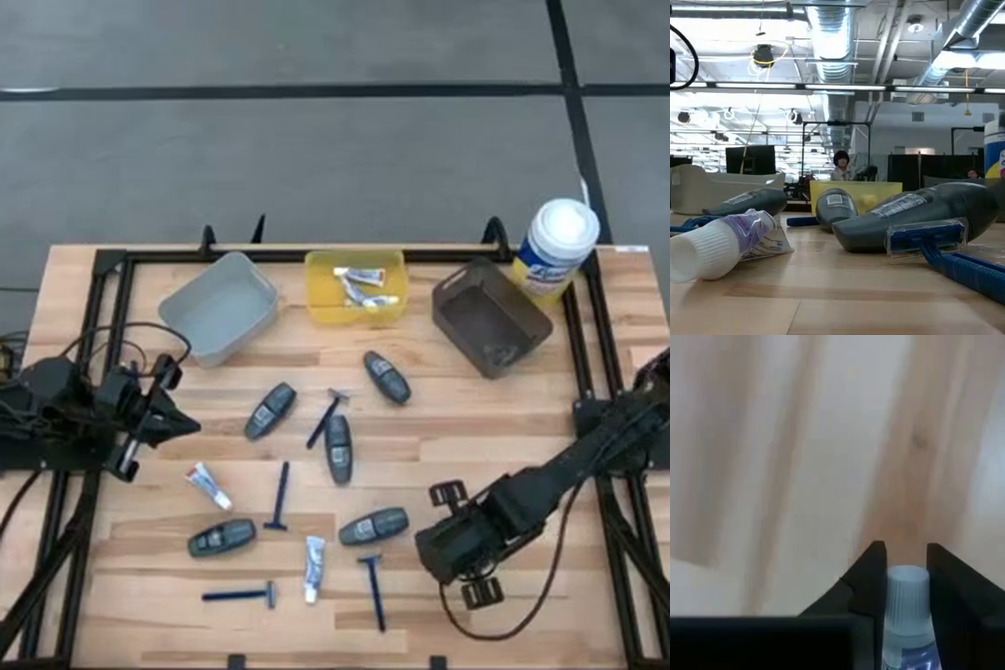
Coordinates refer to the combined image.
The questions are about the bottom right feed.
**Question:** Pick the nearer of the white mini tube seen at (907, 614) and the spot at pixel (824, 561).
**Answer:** white mini tube seen at (907, 614)

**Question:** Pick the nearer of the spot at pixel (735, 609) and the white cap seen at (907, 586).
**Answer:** white cap seen at (907, 586)

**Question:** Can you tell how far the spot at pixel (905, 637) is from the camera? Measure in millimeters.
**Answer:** 91

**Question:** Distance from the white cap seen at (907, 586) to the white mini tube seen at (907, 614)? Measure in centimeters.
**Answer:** 0.9

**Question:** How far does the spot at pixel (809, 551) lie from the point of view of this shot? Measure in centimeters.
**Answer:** 14.1

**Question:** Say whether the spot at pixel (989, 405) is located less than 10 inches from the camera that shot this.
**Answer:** Yep

